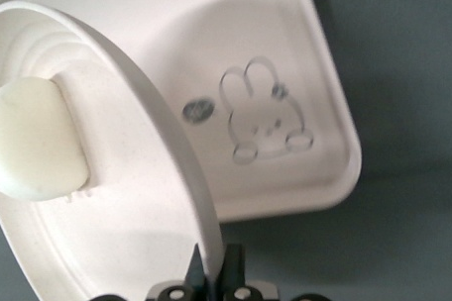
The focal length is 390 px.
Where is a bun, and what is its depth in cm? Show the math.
Location: (26, 138)
Edges: (5, 84), (44, 200)
Size in the image = sqrt((44 - 5)**2 + (200 - 84)**2) = 122 px
Actual size ~ 6.2 cm
Distance from the camera = focal length * actual size / size in the image = 390 * 6.2 / 122 = 19.8 cm
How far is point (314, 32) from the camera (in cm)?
21.6
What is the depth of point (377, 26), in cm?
20.3
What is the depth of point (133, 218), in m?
0.20
